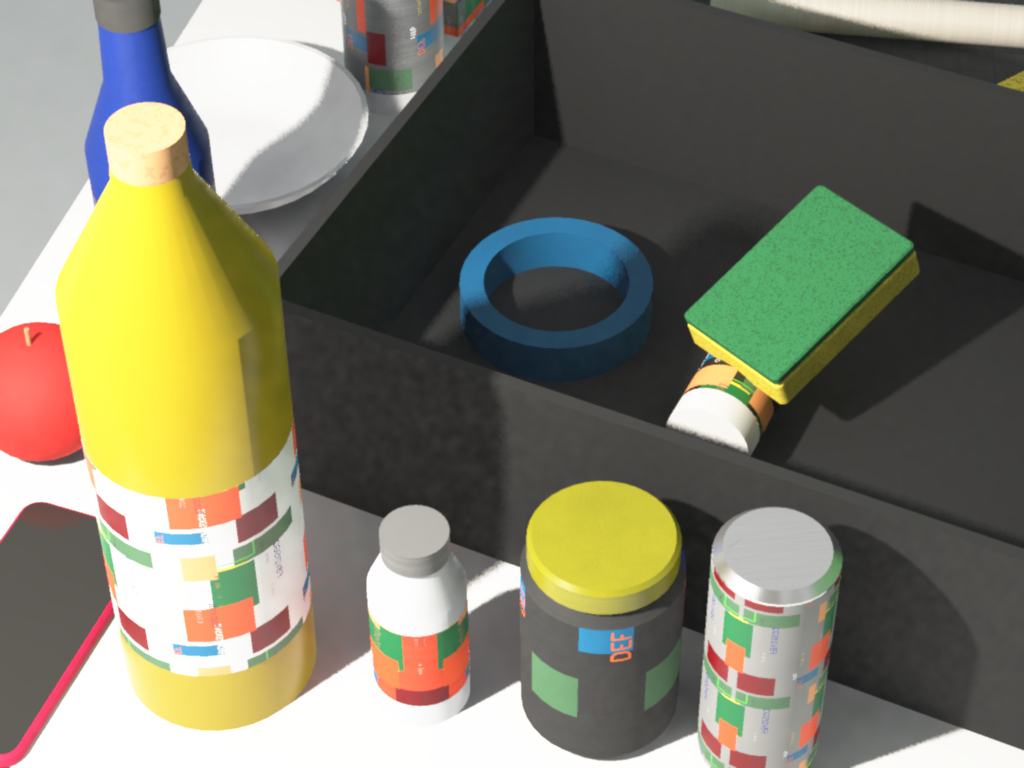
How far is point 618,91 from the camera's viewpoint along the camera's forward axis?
132.4 cm

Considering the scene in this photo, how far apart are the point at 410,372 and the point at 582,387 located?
0.163 meters

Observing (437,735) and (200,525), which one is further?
(437,735)

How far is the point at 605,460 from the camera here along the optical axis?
106.9 cm

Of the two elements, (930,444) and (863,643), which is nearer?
(863,643)

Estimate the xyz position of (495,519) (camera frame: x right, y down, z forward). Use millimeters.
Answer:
(-8, 64, 1133)

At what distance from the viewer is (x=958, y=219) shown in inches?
50.23

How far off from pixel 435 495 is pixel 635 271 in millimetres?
189

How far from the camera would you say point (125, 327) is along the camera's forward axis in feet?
3.001

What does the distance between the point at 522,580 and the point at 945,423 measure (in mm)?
293

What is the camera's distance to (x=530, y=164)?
1356 mm

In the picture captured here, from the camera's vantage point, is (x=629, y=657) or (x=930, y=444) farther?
(x=930, y=444)

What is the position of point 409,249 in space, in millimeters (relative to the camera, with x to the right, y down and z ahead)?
(-53, -70, 1254)

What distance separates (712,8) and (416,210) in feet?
0.619

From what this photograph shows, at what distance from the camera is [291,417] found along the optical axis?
0.999m

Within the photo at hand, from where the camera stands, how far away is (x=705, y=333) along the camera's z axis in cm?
117.3

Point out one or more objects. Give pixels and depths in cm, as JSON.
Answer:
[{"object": "bottle", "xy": [418, 619], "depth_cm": 103.0}, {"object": "can", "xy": [767, 639], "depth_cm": 97.9}]

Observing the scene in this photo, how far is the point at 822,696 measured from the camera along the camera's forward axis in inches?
40.57
